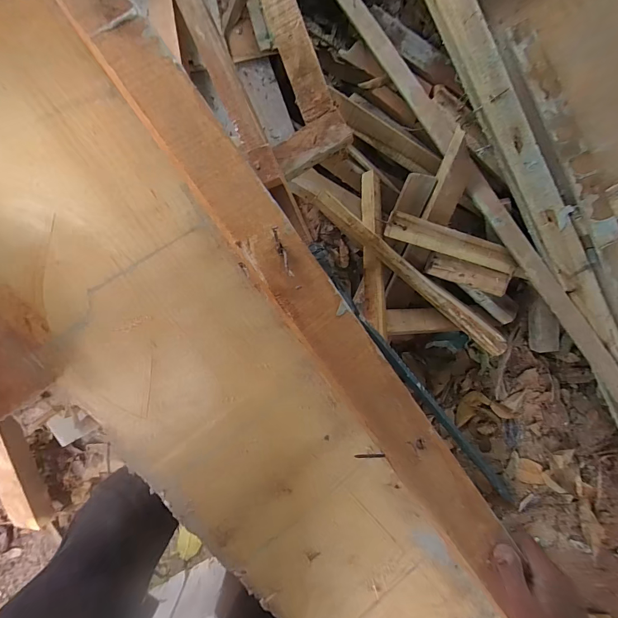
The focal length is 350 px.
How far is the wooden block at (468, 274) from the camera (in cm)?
78.4
